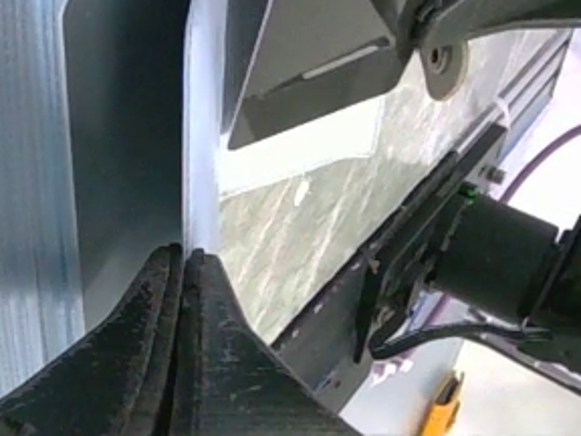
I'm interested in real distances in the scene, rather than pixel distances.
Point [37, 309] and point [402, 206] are 12.8 inches apart.
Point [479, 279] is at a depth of 19.6 inches.
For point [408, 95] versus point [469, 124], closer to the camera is point [408, 95].
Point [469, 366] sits 38.9 inches from the camera.
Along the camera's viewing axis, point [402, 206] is 17.8 inches out.
